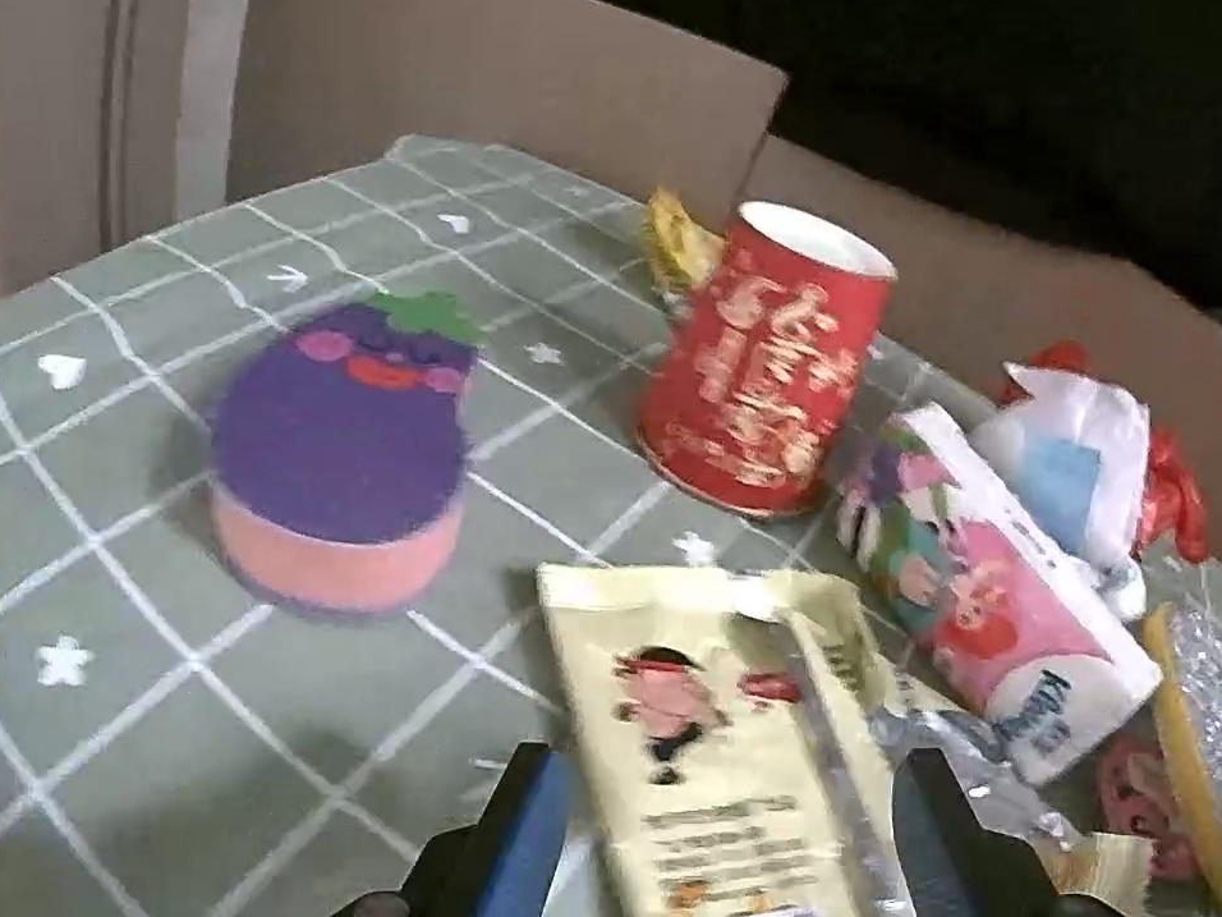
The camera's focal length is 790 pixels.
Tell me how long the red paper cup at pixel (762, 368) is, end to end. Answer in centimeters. 9.8cm
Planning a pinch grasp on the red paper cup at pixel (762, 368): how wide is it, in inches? 2.3in
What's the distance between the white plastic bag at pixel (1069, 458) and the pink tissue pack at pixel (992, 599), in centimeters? 5.8cm
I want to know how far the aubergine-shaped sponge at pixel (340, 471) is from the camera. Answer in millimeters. 162mm
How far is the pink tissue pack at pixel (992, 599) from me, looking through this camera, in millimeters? 207mm
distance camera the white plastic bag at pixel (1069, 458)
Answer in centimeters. 22.8cm
